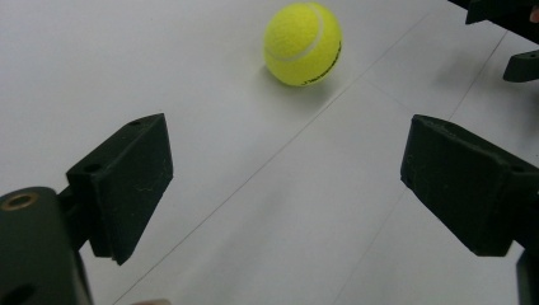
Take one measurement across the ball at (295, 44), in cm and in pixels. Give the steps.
Physical size ≈ 6.1 cm
Edge pixels: (263, 44), (341, 44)
Apparent size = 341 - 263 = 78 px
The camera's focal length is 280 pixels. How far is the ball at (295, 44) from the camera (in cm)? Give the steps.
Distance = focal length × physical size / apparent size = 280 × 6.1 / 78 = 21.9 cm
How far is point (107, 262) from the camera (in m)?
0.154
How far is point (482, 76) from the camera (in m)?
0.314
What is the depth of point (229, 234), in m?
0.175
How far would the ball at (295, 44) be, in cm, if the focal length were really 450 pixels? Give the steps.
Distance = focal length × physical size / apparent size = 450 × 6.1 / 78 = 35.2 cm
